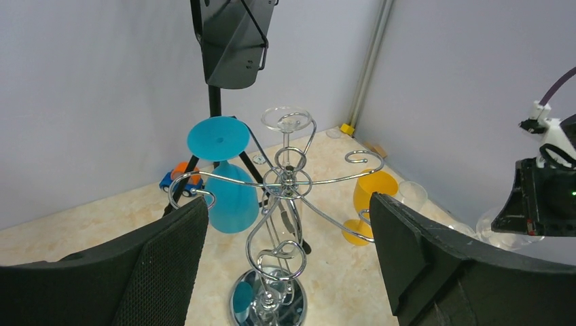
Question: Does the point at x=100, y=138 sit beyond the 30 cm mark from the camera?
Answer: yes

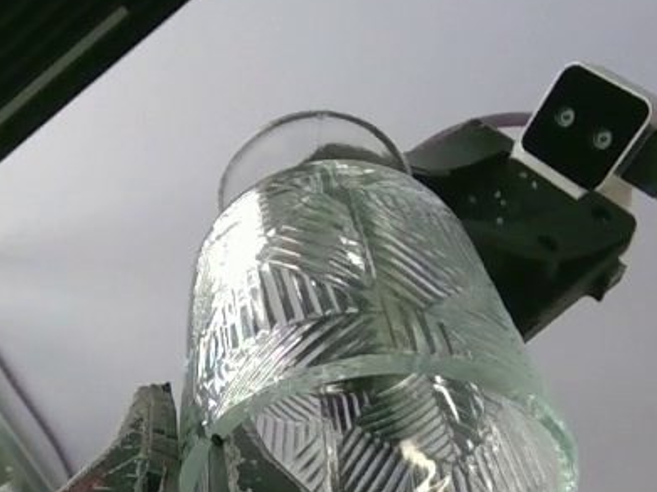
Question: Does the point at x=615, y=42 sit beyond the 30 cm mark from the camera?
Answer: yes

